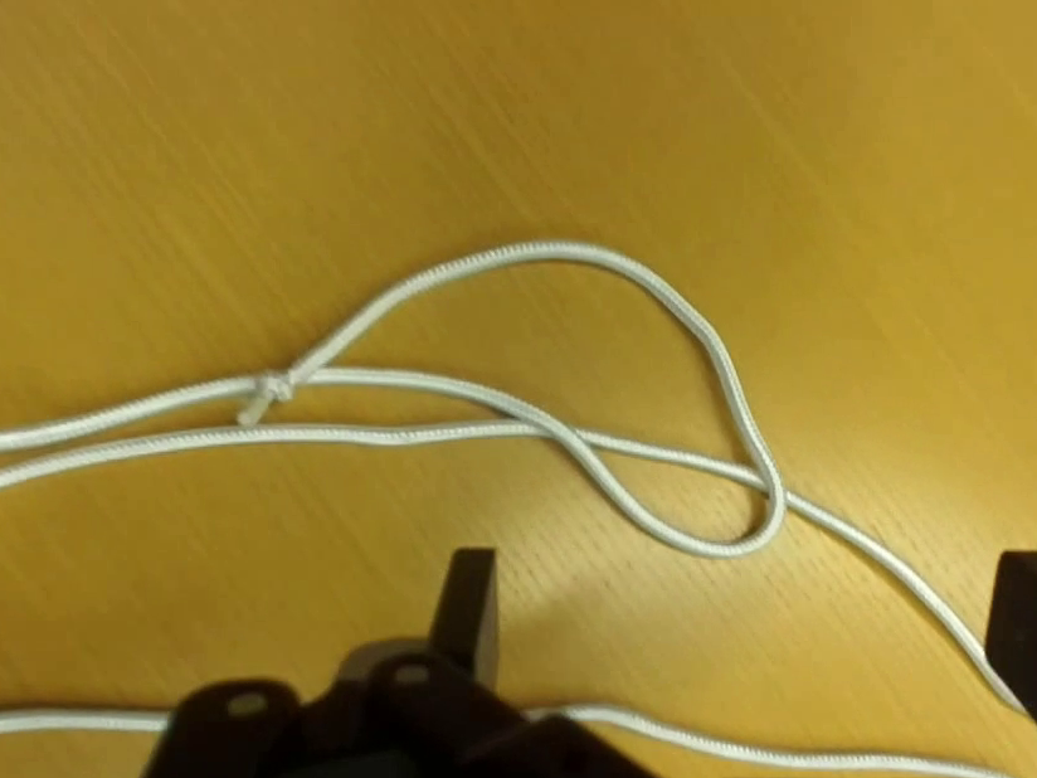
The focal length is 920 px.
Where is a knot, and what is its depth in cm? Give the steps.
Pixel: (276, 390)
Opposite edges: (239, 413), (290, 376)
Size in pixels = sqrt((290 - 239)**2 + (413 - 376)**2) = 63 px
True size ~ 2.2 cm
Distance from the camera = focal length * true size / size in pixels = 920 * 2.2 / 63 = 32.1 cm
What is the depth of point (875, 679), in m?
0.34
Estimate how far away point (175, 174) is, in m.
0.32
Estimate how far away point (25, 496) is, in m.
0.29
